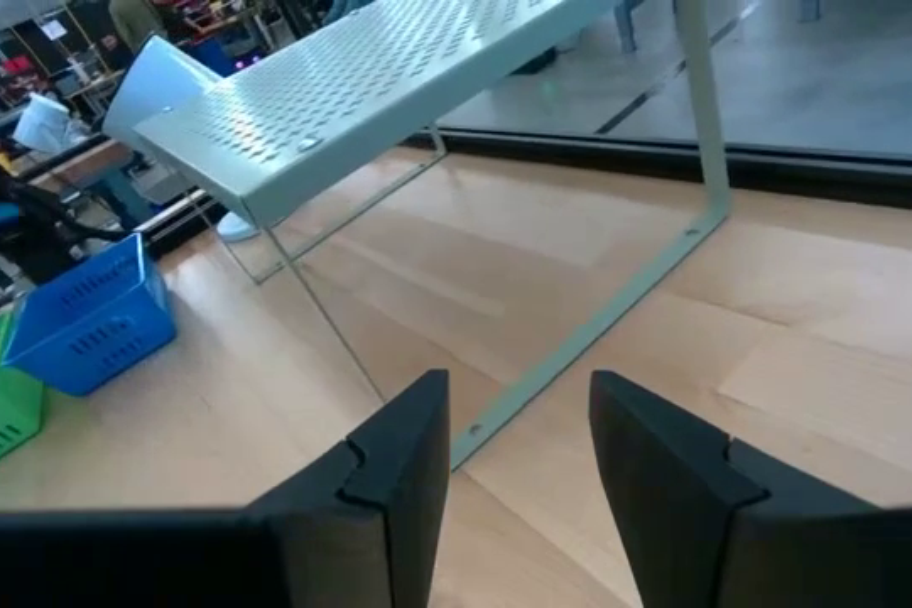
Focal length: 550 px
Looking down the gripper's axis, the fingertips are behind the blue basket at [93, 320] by 11.4in.
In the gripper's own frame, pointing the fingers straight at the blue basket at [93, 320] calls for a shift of 12.0in to the left and 4.1in down.
